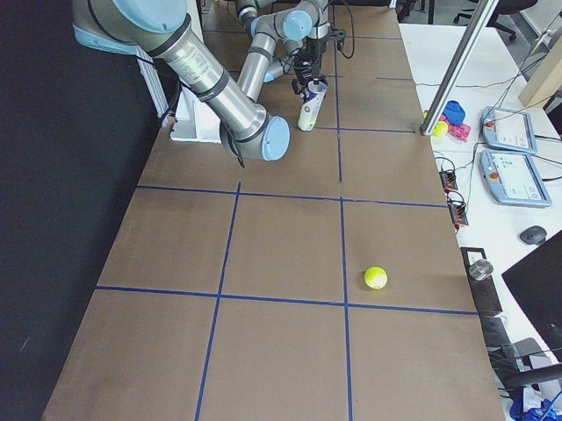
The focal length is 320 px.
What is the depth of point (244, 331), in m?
0.962
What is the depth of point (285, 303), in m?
1.009
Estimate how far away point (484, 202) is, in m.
1.362
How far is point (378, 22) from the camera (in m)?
2.054
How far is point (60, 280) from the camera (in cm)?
100.0
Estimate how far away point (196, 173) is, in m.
1.316
